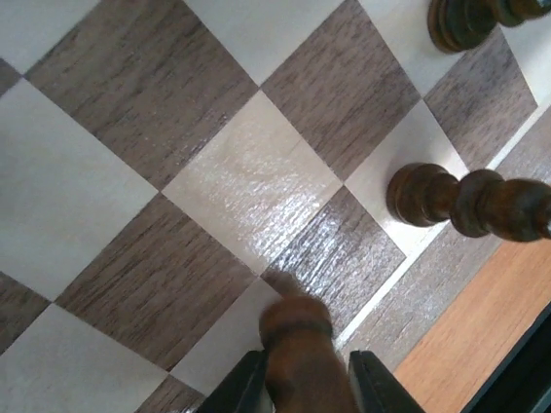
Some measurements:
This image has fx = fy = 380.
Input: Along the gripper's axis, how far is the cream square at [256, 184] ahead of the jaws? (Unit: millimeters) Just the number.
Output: 11
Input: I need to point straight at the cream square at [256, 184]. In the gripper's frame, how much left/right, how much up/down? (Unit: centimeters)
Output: left 1.2, up 4.5
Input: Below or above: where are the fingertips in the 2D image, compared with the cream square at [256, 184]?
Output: below
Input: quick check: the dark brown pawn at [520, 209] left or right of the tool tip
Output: right
